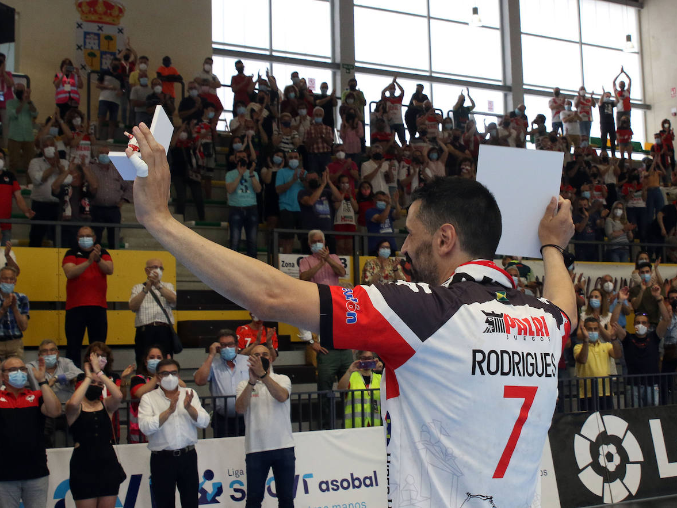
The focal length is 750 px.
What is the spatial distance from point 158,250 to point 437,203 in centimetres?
1160

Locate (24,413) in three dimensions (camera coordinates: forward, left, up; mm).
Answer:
(7523, 3167, -1613)

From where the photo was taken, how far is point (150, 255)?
12.3 m

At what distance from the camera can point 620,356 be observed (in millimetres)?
12616

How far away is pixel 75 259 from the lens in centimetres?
1039

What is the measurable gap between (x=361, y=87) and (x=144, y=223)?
2223 centimetres

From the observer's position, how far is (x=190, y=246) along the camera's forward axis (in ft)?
5.94

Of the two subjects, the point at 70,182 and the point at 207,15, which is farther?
the point at 207,15

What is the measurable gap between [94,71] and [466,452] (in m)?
18.3

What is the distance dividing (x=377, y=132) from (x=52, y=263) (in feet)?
29.9

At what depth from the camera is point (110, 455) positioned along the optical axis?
7715 mm

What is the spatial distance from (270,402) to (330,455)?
129 centimetres

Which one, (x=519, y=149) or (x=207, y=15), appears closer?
(x=519, y=149)

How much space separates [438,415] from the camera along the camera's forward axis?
6.56 ft

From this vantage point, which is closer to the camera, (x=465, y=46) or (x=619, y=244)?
(x=619, y=244)

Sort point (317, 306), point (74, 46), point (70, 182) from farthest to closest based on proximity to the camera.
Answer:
point (74, 46) → point (70, 182) → point (317, 306)

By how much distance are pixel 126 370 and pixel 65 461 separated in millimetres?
1168

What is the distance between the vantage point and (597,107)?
81.7 ft

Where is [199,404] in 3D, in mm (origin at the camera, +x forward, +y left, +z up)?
(8379, 1549, -1683)

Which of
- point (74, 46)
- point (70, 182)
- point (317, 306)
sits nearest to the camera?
point (317, 306)

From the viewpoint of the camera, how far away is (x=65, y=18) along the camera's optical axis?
19025mm

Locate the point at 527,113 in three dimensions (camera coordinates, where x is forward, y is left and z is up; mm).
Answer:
(26055, -6480, 4843)

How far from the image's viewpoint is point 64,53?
18.9m
